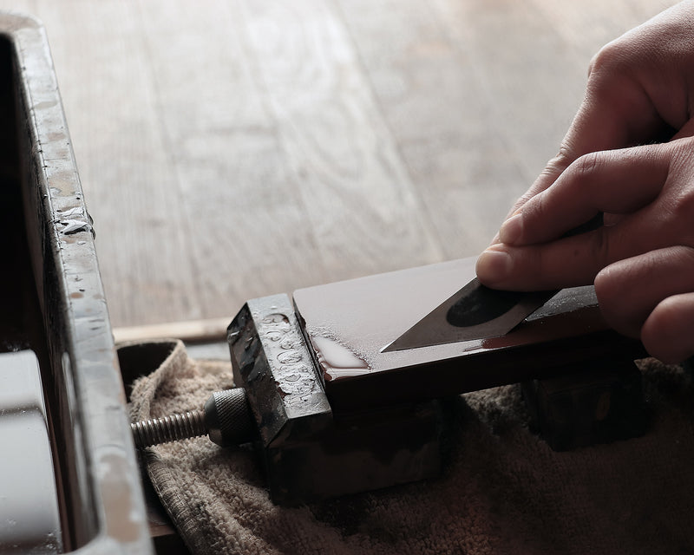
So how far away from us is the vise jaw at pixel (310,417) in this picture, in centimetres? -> ~54.7 centimetres
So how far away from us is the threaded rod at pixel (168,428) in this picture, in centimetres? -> ~57.7 centimetres
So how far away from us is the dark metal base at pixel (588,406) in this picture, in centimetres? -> ~57.9 centimetres
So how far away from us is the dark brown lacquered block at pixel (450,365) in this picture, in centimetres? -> ~55.8 centimetres
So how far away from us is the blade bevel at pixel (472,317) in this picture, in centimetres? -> ~57.4 centimetres
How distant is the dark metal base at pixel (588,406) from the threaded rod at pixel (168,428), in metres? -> ~0.185 metres
